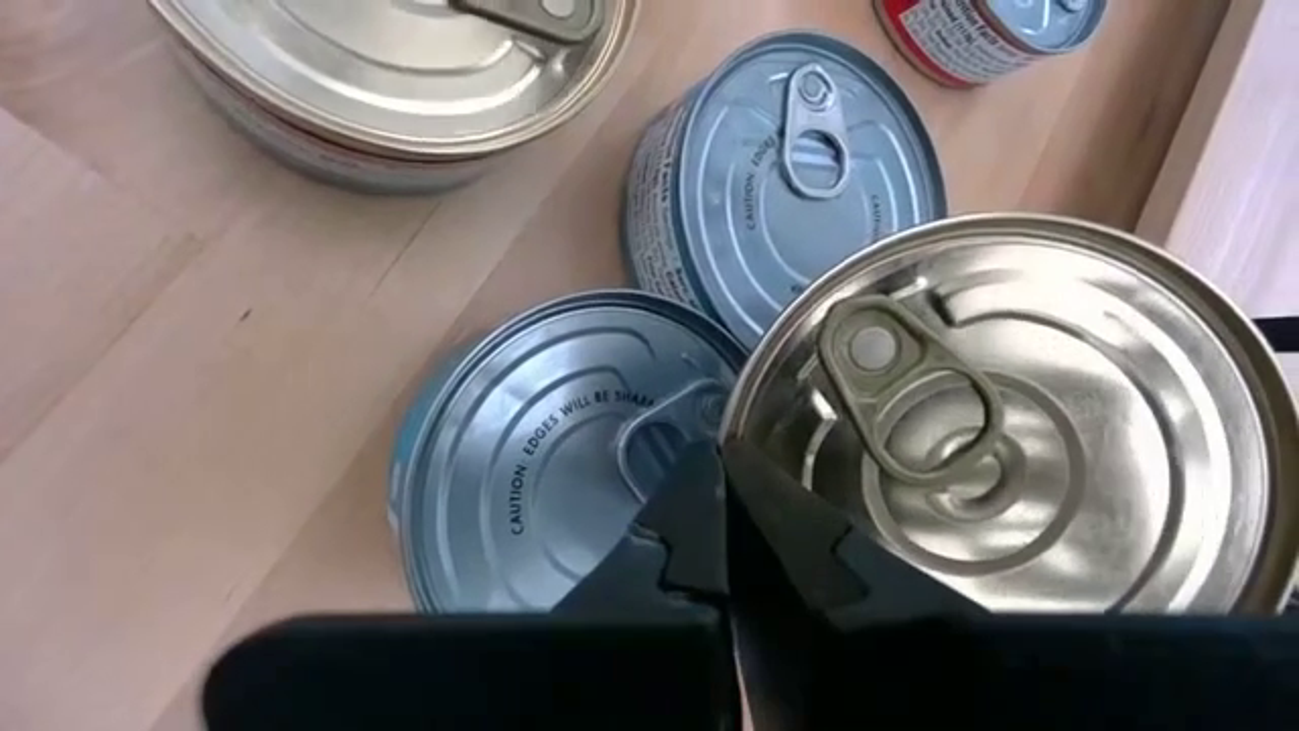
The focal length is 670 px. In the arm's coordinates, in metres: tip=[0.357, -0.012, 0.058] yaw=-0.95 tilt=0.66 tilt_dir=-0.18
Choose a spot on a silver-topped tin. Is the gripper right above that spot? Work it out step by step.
Silver-topped tin: pixel (1011, 386)
Where the gripper would land: (634, 468)
Offset right in the image: about 0.057 m
Offset up in the image: about 0.016 m
Image right, in the arm's axes = (cos(yaw), sin(yaw)) = (cos(-0.95), sin(-0.95)) = (0.582, -0.813)
Image up, in the arm's axes = (-sin(yaw), cos(yaw)) = (0.813, 0.582)
Move = offset right * image right + offset up * image up = 0.057 * (0.582, -0.813) + 0.016 * (0.813, 0.582) = (0.046, -0.037) m
New position = tip + move = (0.357, -0.012) + (0.046, -0.037) = (0.403, -0.049) m
Length of the move = sqrt(0.046^2 + (-0.037)^2) = 0.059 m
Lined up (within 0.02 m)? 0.059 >= 0.02, so no
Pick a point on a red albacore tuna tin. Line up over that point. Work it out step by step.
Red albacore tuna tin: pixel (967, 39)
Where the gripper would land: (634, 468)
Offset right in the image: about 0.124 m
Offset up in the image: about 0.131 m
Image right, in the arm's axes = (cos(yaw), sin(yaw)) = (cos(-0.95), sin(-0.95)) = (0.582, -0.813)
Image up, in the arm's axes = (-sin(yaw), cos(yaw)) = (0.813, 0.582)
Move = offset right * image right + offset up * image up = 0.124 * (0.582, -0.813) + 0.131 * (0.813, 0.582) = (0.179, -0.025) m
New position = tip + move = (0.357, -0.012) + (0.179, -0.025) = (0.536, -0.037) m
Length of the move = sqrt(0.179^2 + (-0.025)^2) = 0.181 m
Lined up before moving (within 0.02 m)? 0.181 >= 0.02, so no
